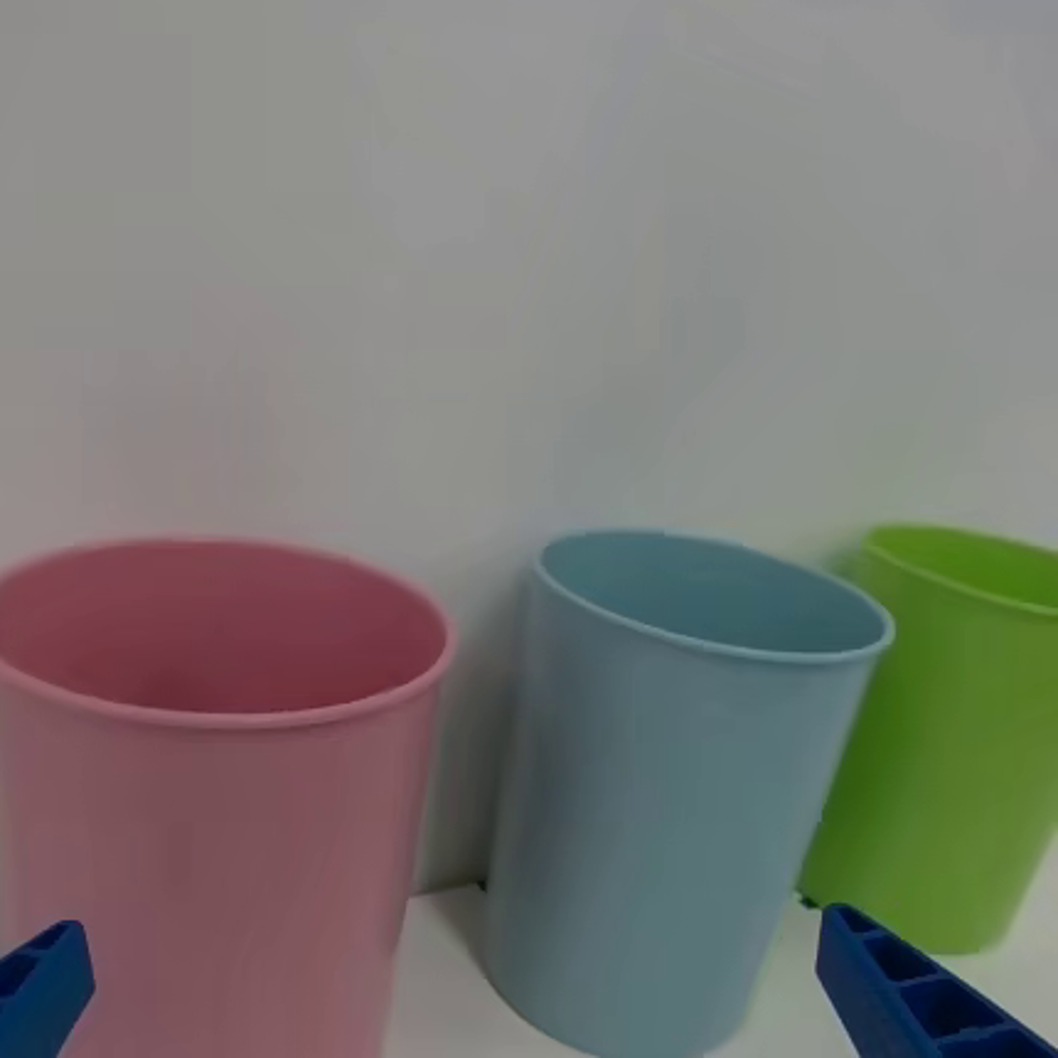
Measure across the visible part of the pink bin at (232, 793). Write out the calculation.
True size ≈ 14.1 cm
Edge pixels: (5, 902), (415, 847)
Size in the image = √((415 - 5)² + (902 - 847)²) = 414 px
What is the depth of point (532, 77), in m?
0.402
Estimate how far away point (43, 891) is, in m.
0.308
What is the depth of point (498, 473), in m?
0.475
